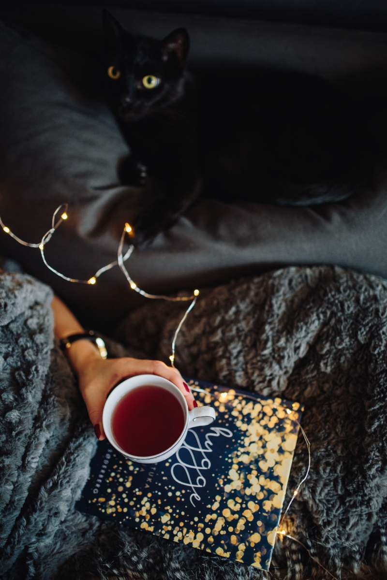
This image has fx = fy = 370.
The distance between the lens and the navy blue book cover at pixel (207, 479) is 39.2 cm.
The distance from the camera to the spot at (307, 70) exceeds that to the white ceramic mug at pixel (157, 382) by 19.4 cm.
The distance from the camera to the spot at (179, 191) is 55.4 cm.
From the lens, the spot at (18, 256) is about 52.1 cm away.
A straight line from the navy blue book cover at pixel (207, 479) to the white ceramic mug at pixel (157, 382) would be 11.9 cm long.
